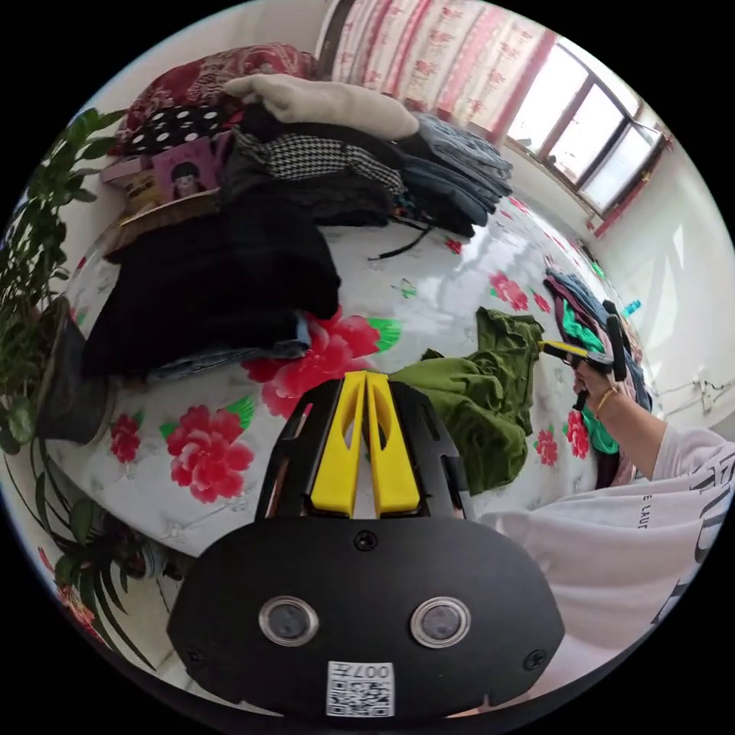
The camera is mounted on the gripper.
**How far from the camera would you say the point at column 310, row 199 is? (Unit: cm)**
The point at column 310, row 199 sits about 33.3 centimeters away.

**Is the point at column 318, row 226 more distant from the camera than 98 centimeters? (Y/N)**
N

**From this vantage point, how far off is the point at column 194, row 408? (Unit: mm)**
239 millimeters.

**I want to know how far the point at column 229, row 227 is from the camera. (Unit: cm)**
The depth is 20.6 centimeters.

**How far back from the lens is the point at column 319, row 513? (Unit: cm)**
Somewhere near 6.0 centimeters.

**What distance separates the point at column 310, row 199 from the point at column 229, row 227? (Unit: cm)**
~20.8 centimeters

